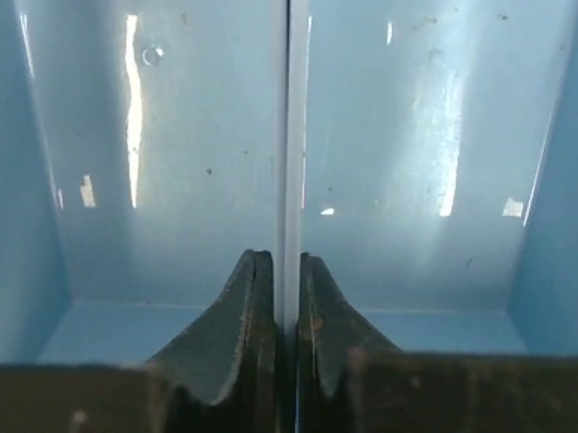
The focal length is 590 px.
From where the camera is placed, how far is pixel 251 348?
0.09m

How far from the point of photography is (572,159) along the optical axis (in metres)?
0.16

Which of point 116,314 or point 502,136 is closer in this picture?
point 502,136

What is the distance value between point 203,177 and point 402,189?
60mm

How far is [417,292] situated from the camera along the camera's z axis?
19.0 cm

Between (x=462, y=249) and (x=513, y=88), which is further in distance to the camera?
(x=462, y=249)

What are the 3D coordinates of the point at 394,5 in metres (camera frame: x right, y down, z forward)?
(0.028, -0.056, 0.153)

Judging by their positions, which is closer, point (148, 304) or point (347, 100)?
point (347, 100)

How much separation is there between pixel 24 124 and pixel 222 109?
0.185 feet

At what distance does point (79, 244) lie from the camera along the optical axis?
0.614ft

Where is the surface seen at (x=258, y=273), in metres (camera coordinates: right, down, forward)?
(-0.006, 0.012, 0.125)

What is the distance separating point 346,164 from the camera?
173 millimetres

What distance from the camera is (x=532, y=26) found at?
0.15 meters

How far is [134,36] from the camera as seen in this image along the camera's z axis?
0.522ft

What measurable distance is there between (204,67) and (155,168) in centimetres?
3.4

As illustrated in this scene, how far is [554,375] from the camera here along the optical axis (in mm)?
34

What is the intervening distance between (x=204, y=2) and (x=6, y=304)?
10.0 cm

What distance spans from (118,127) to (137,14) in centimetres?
3.3

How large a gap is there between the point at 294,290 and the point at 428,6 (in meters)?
0.09

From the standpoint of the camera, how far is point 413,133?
0.17 m

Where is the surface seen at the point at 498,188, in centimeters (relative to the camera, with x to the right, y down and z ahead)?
(6.2, -0.8, 17.3)
